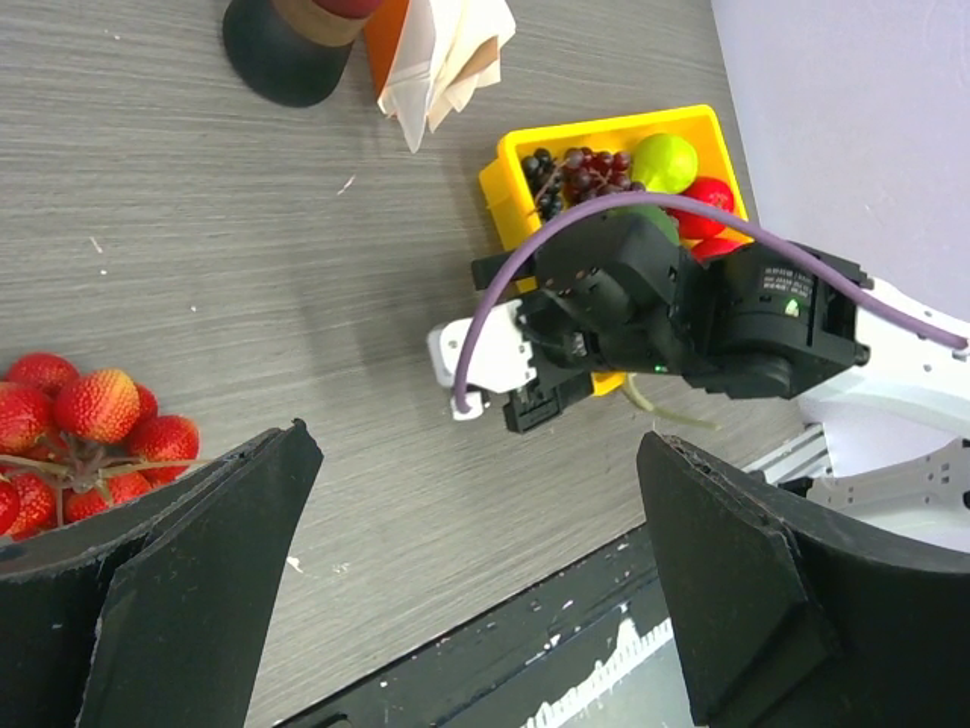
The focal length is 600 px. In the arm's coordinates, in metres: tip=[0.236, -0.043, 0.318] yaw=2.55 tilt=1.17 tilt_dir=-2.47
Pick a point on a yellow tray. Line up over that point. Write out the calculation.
Yellow tray: at (503, 182)
Spot straight below the gripper: (206, 466)
Offset right in the image ≈ 0.218 m
Offset up in the image ≈ 0.253 m
Image right, in the arm's axes = (cos(yaw), sin(yaw)) = (cos(2.55), sin(2.55)) = (-0.830, 0.558)
Image up, in the arm's axes = (-sin(yaw), cos(yaw)) = (-0.558, -0.830)
Move = offset right × image right + offset up × image up = 0.218 × (-0.830, 0.558) + 0.253 × (-0.558, -0.830) = (-0.322, -0.088) m
Goal = tip + move = (0.236, -0.043) + (-0.322, -0.088) = (-0.086, -0.131) m
Length of the move = √((-0.322)² + (-0.088)²) = 0.334 m
Lined up before moving (within 0.02 m)? 0.334 ≥ 0.02, so no
